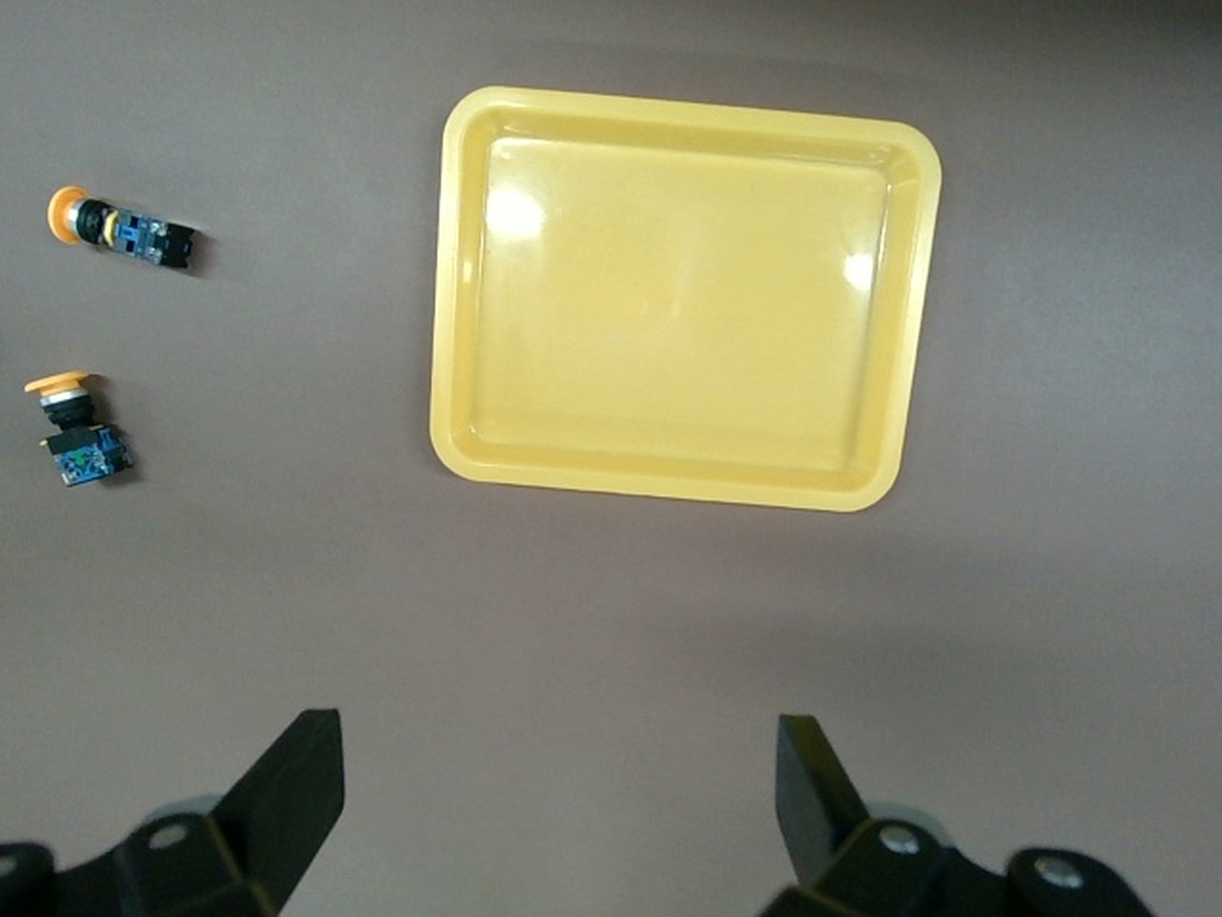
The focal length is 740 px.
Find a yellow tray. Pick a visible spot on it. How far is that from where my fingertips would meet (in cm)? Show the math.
Where the fingertips would meet: at (567, 730), depth: about 16.4 cm
Yellow tray: at (680, 285), depth: about 53.1 cm
Forward = object depth - fingertip depth = 53.1 - 16.4 = 36.7 cm
Right of the fingertips: about 5.7 cm
Down from the fingertips: about -18.6 cm
Distance = sqrt(forward^2 + right^2 + down^2) = sqrt(36.7^2 + 5.7^2 + (-18.6)^2) = 41.5 cm
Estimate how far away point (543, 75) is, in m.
0.507
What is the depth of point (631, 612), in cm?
57.2
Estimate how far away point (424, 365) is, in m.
0.543
